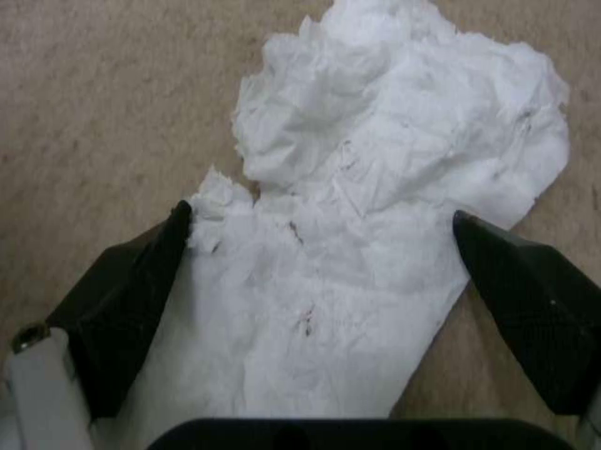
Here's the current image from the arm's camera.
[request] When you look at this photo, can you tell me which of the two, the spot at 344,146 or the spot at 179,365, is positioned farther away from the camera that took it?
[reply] The spot at 344,146
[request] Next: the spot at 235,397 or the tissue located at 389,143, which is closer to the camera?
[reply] The spot at 235,397
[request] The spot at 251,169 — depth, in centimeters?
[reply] 12.0 centimeters
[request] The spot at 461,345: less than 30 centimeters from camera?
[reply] Yes
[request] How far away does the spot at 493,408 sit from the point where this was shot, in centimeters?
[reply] 11.7 centimeters
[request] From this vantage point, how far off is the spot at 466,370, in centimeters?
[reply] 11.9 centimeters
